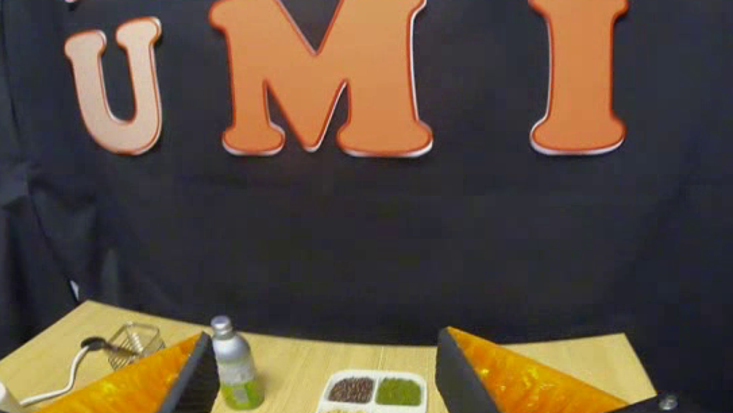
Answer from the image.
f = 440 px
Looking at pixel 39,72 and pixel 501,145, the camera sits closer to pixel 501,145.
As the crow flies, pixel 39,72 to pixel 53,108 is 4.7 inches.
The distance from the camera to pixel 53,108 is 34.7 inches.
